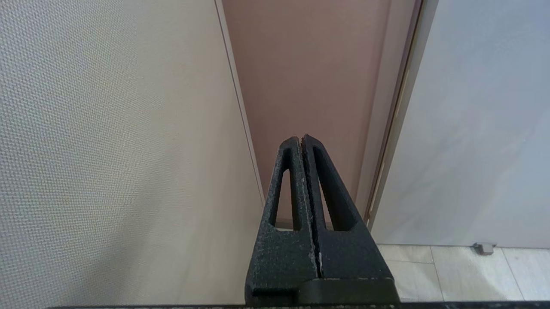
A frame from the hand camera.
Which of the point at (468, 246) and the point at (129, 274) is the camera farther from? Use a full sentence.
When the point at (468, 246) and the point at (129, 274) are compared by camera distance, the farther is the point at (468, 246).
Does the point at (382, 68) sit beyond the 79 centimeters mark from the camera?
no
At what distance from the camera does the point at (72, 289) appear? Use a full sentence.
The point at (72, 289) appears at a camera distance of 17.1 centimeters.
